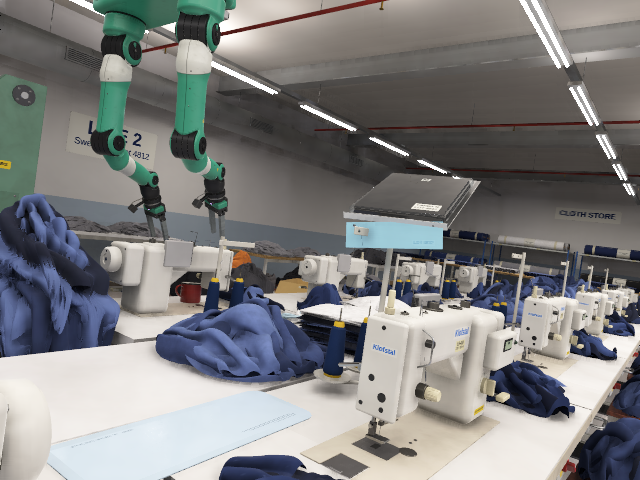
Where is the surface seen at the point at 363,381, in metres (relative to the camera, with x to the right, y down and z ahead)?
(0.074, 0.241, 0.802)

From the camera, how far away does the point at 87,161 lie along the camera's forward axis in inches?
232.90

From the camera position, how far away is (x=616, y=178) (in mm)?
10220

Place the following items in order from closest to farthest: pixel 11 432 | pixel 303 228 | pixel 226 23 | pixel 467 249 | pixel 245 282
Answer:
pixel 11 432 → pixel 245 282 → pixel 226 23 → pixel 303 228 → pixel 467 249

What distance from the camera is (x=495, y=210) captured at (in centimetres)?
1259.5

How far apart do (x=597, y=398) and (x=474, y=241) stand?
36.564 feet

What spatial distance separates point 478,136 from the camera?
8464mm

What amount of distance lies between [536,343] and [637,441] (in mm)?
398

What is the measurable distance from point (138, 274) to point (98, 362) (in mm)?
522

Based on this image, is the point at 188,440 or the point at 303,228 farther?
the point at 303,228

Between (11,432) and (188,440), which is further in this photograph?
(188,440)

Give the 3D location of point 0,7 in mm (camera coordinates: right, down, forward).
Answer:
(-3398, -2473, 5004)

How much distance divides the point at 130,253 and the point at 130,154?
5331 millimetres

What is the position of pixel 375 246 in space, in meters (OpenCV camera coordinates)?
(0.123, 0.014, 1.046)

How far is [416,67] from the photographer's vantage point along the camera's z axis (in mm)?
5281

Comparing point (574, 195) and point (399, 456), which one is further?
point (574, 195)

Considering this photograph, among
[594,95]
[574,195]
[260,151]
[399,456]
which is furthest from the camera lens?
[574,195]

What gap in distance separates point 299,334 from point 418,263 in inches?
84.43

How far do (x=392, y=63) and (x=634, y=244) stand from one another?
8.431m

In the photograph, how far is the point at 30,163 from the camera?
277.4 centimetres

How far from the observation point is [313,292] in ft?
6.929

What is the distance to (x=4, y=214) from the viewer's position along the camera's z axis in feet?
4.265

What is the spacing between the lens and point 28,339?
115.1 cm
